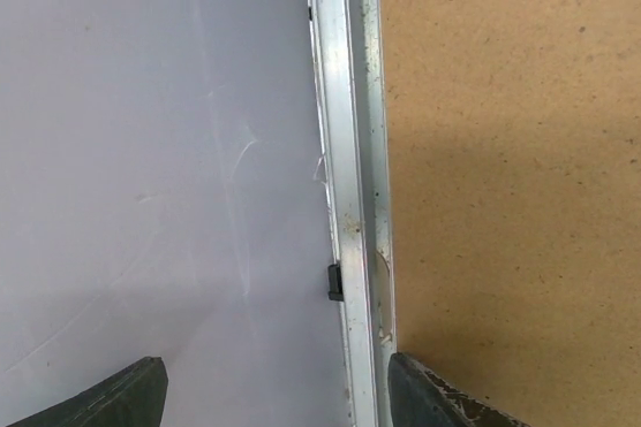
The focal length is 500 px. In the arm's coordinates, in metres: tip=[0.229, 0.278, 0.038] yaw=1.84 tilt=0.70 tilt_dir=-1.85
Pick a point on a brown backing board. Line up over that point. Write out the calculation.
Brown backing board: pixel (586, 114)
Spot straight below the gripper: (363, 295)
Offset right in the picture ≈ 0.062 m
Offset up in the picture ≈ 0.075 m
Picture right, in the arm's axes = (cos(yaw), sin(yaw)) = (cos(1.84), sin(1.84)) = (-0.266, 0.964)
Picture up, in the arm's axes = (-sin(yaw), cos(yaw)) = (-0.964, -0.266)
Move = offset right · picture right + offset up · picture up = 0.062 · (-0.266, 0.964) + 0.075 · (-0.964, -0.266) = (-0.089, 0.040) m
New position = tip + move = (0.229, 0.278) + (-0.089, 0.040) = (0.140, 0.318) m
Distance to move = √((-0.089)² + 0.040²) = 0.098 m
Lined up before the move (within 0.02 m)? 0.098 ≥ 0.02, so no
